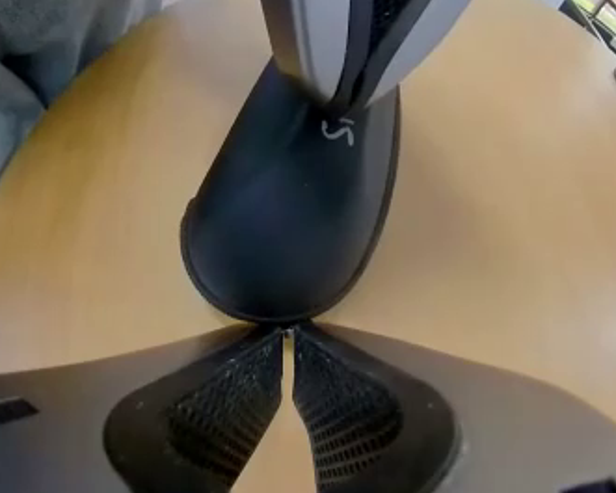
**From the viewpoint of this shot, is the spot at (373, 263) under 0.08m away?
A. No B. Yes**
A

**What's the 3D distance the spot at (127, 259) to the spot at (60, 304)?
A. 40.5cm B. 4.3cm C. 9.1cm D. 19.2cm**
B

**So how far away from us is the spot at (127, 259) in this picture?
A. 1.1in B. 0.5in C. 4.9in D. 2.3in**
C

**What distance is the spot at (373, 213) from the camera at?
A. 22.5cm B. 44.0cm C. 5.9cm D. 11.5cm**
D

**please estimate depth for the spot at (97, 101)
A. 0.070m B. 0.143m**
B

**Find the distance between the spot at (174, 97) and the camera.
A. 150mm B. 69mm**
A

